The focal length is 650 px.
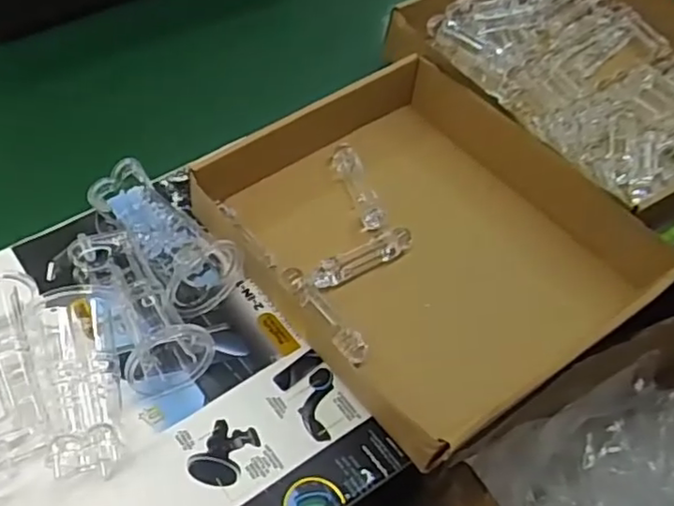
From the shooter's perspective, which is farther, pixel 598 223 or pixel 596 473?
pixel 596 473

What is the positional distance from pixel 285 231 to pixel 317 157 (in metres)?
0.078

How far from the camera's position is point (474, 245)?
0.677m

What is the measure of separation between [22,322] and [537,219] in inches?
17.57

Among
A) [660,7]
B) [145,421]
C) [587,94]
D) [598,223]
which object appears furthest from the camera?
[660,7]

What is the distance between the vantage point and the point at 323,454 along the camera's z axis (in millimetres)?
467

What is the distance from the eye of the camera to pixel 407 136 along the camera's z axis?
732 mm

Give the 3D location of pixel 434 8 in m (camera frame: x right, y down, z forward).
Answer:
(0.096, -0.252, 0.739)

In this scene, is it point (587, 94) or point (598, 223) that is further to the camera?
point (587, 94)

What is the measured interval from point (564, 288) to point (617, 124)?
0.206 m

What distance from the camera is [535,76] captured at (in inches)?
28.97

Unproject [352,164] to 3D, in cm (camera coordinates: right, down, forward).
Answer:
(1.2, -8.1, 63.0)

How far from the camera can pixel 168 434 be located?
17.98 inches

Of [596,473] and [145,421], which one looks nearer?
[145,421]

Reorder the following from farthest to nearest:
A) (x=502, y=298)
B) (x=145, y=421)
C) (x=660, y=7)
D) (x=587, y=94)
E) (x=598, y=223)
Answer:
(x=660, y=7)
(x=587, y=94)
(x=502, y=298)
(x=598, y=223)
(x=145, y=421)

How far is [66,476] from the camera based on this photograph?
1.397ft

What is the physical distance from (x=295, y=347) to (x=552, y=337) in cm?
23.3

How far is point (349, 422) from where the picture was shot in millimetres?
486

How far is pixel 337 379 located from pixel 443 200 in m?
0.270

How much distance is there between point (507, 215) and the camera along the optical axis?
648 mm

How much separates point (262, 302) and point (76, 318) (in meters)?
0.153

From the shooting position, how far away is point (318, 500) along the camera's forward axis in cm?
44.6

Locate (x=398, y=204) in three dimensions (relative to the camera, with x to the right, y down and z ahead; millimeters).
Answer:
(63, -50, 734)
